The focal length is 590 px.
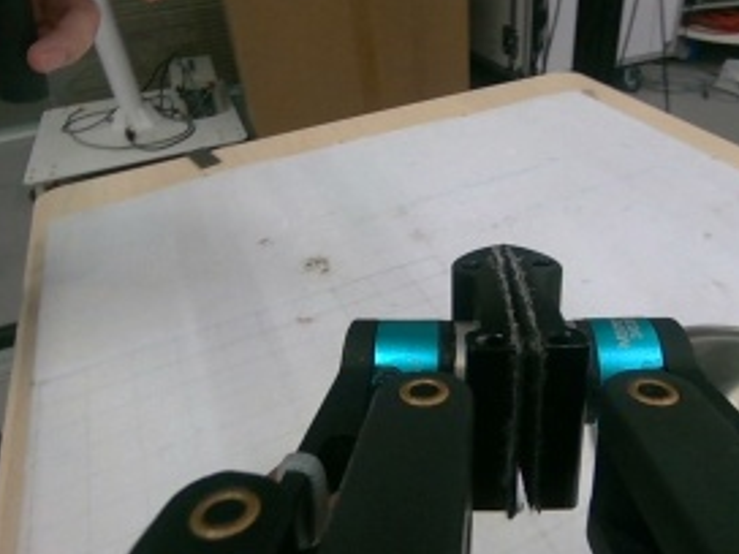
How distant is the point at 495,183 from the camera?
1.525 ft

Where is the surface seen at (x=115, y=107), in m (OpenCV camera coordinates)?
(-0.962, -0.652, 2.385)

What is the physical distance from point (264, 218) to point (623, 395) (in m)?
0.418

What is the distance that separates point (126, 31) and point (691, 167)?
7.762 ft

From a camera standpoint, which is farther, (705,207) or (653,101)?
(653,101)

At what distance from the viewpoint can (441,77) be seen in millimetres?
2008

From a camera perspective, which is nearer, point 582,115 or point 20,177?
point 582,115

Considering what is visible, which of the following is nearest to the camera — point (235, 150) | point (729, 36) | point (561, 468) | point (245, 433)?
point (561, 468)

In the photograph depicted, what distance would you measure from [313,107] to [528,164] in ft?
5.179

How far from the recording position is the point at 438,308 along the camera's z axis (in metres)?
0.349

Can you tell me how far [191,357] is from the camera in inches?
13.50

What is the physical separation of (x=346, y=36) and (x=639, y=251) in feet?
5.477

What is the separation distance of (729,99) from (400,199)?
2411 millimetres

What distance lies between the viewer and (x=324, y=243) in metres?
0.424

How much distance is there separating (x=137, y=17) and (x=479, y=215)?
90.82 inches

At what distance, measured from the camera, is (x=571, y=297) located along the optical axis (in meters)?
0.341

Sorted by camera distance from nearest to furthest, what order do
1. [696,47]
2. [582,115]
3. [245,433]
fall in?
[245,433] → [582,115] → [696,47]

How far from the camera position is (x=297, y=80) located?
1900mm

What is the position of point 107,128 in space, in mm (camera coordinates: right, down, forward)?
(-920, -527, 2214)

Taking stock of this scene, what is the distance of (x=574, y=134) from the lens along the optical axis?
1.722ft

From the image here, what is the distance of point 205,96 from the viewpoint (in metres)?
2.214

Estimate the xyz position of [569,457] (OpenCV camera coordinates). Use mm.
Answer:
(25, 23, 72)
